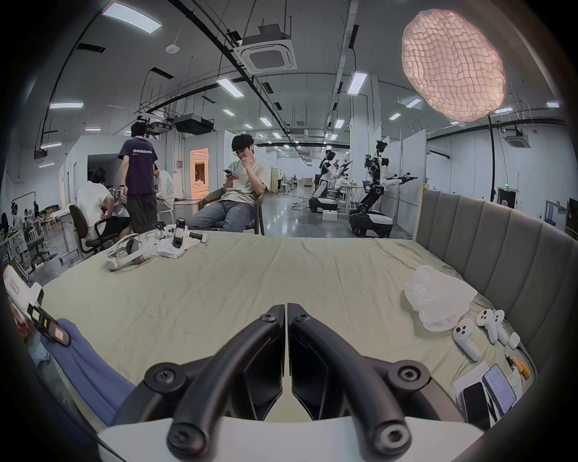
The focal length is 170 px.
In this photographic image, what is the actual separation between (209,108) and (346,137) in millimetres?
6024

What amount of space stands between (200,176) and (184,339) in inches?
311.00

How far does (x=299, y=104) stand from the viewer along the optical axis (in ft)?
19.76

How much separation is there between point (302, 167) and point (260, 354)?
754.1 cm

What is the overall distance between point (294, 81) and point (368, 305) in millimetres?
7261

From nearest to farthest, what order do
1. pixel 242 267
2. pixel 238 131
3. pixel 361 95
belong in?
pixel 242 267 < pixel 361 95 < pixel 238 131

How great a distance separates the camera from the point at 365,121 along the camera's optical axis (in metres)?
4.76

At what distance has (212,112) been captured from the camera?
18.903 ft

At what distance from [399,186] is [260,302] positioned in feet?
11.65

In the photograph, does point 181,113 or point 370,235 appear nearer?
point 370,235

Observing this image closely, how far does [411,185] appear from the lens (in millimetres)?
2381

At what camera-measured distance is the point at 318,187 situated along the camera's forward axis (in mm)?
4127

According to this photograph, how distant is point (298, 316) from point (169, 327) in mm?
441

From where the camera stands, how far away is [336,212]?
3462mm

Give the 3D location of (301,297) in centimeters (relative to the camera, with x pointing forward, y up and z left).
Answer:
(49.2, -20.1, -3.6)

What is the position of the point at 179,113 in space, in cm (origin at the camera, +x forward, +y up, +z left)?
(492.5, 479.8, 448.2)

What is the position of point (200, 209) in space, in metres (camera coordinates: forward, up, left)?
(1.425, 0.199, 0.810)

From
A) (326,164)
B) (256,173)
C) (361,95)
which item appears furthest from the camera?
(361,95)

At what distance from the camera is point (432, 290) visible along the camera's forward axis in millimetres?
368

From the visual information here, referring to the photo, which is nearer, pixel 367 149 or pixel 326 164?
pixel 326 164

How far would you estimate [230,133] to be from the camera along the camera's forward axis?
6.36m

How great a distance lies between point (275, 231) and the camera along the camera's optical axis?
2.85m

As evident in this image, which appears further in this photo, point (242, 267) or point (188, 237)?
point (188, 237)
